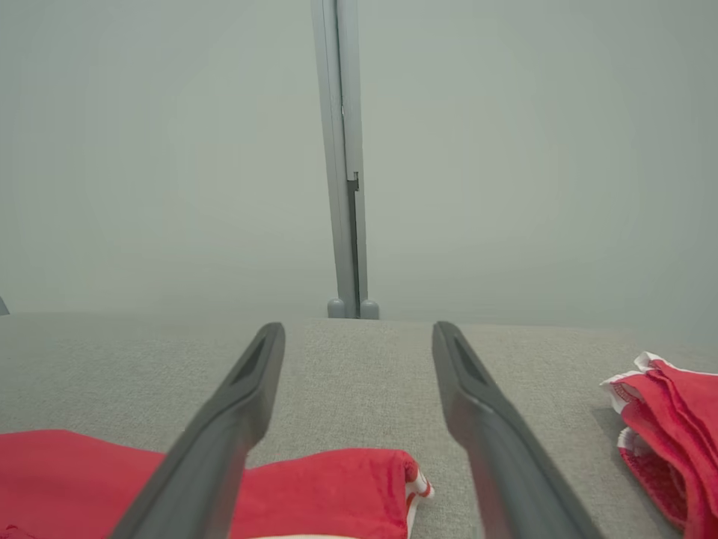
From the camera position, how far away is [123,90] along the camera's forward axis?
2.351 feet

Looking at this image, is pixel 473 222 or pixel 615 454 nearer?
pixel 615 454

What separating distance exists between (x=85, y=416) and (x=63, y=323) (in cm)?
27.7

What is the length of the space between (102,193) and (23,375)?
560 millimetres

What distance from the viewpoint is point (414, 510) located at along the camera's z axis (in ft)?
0.681

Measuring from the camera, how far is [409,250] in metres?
0.736

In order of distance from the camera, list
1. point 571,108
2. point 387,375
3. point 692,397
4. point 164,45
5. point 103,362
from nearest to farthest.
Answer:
1. point 692,397
2. point 387,375
3. point 103,362
4. point 571,108
5. point 164,45

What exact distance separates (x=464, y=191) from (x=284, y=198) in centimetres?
34.3

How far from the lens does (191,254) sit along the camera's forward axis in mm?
820

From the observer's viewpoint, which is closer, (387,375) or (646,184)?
(387,375)

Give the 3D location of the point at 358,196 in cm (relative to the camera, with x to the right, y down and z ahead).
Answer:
(-0.4, -13.9, 71.8)

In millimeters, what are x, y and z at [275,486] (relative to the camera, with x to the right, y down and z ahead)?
(-50, 128, 206)

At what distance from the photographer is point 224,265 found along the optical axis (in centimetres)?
81.8

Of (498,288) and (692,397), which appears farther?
(498,288)

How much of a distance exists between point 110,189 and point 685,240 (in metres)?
1.124

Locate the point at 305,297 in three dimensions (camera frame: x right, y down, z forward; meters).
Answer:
(-0.122, 0.062, 0.815)

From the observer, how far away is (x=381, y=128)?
0.668 m

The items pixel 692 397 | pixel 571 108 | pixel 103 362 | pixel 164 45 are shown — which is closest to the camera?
pixel 692 397

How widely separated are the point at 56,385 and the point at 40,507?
175mm

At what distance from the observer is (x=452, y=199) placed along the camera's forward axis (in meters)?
0.688

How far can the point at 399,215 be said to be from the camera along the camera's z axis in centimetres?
71.6

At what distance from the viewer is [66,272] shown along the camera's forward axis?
89.6 cm

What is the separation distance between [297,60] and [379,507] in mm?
684
